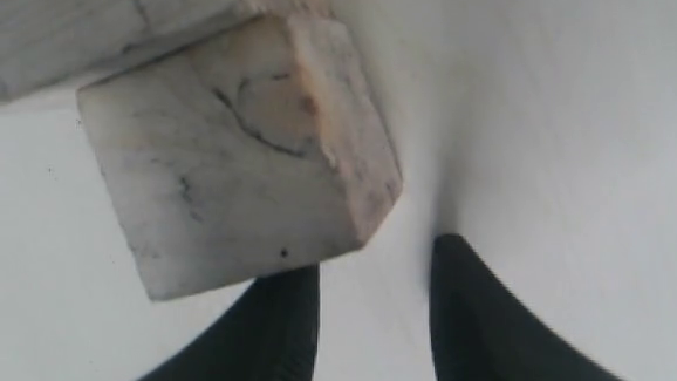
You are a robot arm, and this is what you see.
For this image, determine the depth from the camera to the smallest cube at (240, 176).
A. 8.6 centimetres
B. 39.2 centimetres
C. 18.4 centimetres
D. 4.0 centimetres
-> A. 8.6 centimetres
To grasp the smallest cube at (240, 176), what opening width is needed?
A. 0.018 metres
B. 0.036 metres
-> B. 0.036 metres
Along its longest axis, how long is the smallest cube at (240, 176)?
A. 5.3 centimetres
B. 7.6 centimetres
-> A. 5.3 centimetres
